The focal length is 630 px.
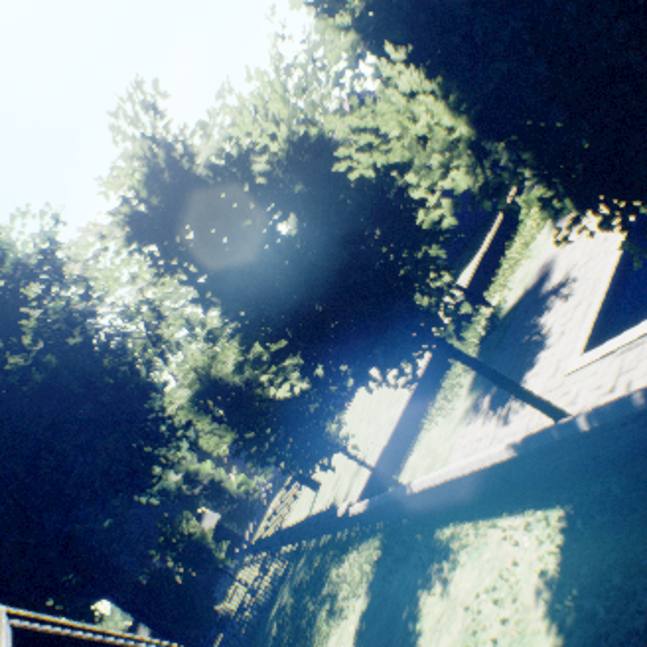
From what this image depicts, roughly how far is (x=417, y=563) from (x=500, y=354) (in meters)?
6.12

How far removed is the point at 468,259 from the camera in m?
33.6

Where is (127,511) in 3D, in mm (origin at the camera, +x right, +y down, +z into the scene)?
(-24020, 23000, 76680)

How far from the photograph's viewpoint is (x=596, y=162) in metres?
5.10

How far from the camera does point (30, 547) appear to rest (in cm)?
3789

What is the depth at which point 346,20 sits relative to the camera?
5.76 metres

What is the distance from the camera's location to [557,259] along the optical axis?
17077 mm

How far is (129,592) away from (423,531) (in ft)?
124

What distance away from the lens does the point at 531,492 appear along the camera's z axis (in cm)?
1070

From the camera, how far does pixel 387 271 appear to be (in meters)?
9.99

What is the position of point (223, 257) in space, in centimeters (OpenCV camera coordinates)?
(-152, -101, 960)

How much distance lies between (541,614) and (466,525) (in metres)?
4.06

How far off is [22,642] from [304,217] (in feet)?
22.0

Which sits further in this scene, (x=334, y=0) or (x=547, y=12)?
(x=334, y=0)

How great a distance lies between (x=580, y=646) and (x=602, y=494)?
2.02 meters

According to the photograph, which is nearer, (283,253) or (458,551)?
(283,253)

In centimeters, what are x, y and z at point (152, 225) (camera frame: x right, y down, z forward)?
(-279, -160, 1026)

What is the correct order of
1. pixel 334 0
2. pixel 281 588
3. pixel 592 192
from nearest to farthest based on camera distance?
pixel 592 192 < pixel 334 0 < pixel 281 588

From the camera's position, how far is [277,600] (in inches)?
1157

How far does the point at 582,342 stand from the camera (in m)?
11.9

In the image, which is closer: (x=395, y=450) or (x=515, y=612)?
(x=515, y=612)

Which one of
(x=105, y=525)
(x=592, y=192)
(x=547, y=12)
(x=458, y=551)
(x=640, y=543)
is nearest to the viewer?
(x=547, y=12)

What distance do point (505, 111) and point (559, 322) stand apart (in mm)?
10203
